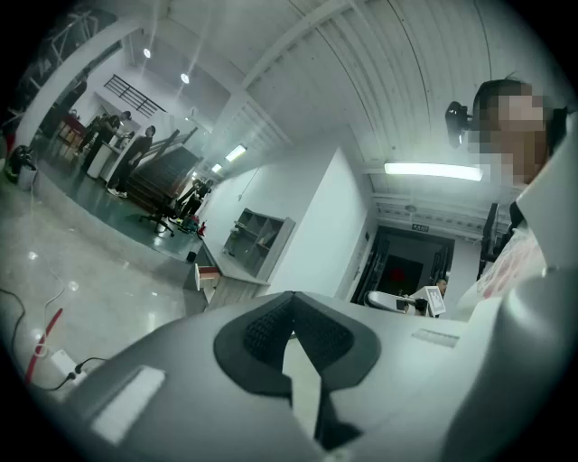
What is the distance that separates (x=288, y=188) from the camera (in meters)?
1.691

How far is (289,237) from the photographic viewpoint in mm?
1250

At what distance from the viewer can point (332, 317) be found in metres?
0.068

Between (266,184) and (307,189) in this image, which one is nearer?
(307,189)

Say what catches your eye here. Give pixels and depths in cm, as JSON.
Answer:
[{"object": "desk", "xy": [236, 271], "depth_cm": 100.3}]

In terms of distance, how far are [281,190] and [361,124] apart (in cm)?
144.0

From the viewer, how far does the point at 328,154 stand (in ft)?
4.985

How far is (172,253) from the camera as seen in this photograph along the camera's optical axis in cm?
148.5

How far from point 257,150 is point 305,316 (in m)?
3.672

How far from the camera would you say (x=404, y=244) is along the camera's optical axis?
326.4cm

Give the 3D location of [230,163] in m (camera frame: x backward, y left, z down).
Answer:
(-4.276, 2.125, -2.172)

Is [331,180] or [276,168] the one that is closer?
[331,180]

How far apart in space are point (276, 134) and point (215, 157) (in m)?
3.225

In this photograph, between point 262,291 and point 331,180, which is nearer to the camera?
point 262,291

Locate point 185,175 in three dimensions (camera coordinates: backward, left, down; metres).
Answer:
(-2.633, 2.508, -1.194)

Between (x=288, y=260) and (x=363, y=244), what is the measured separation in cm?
216.1

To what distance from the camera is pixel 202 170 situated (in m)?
4.867

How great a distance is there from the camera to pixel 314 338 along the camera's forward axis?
0.252 feet
